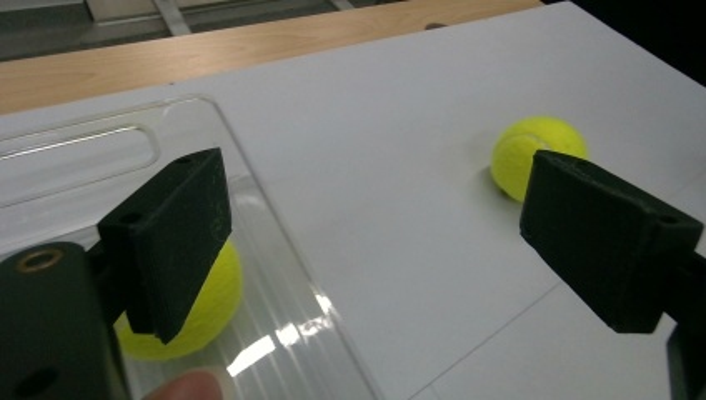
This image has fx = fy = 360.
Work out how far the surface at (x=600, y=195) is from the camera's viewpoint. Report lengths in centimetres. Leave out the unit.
7.5
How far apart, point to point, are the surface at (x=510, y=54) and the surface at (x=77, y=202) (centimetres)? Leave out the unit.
45.7
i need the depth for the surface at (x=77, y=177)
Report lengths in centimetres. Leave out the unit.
24.0
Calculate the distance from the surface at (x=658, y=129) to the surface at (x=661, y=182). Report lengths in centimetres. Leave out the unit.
9.5
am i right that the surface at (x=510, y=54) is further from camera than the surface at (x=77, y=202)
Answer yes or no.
yes
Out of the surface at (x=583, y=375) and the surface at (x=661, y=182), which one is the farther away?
surface at (x=661, y=182)
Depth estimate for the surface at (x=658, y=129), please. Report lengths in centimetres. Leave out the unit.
39.7
